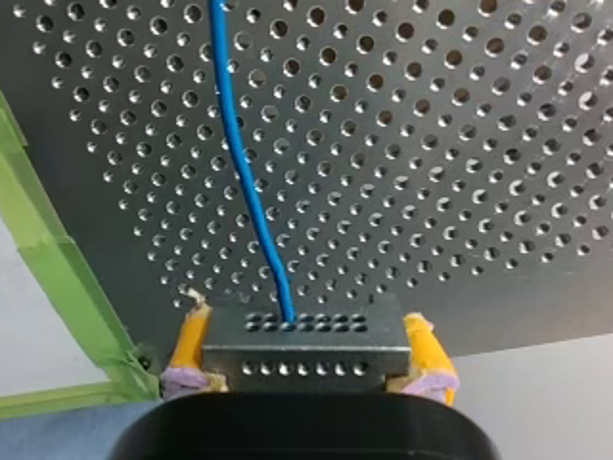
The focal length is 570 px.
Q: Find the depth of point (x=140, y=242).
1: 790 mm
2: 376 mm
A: 2: 376 mm
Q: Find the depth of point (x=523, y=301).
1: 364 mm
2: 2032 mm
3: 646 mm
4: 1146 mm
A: 1: 364 mm
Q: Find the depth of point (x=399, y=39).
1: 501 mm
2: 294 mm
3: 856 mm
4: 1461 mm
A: 2: 294 mm
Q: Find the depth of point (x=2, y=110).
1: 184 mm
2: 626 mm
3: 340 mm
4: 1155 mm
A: 3: 340 mm
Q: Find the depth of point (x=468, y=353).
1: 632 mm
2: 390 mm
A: 2: 390 mm
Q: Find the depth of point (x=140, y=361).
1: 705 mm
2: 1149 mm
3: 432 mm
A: 3: 432 mm
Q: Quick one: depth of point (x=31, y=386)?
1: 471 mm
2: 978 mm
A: 1: 471 mm
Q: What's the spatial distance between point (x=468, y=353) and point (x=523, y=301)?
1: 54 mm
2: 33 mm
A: 1: 54 mm
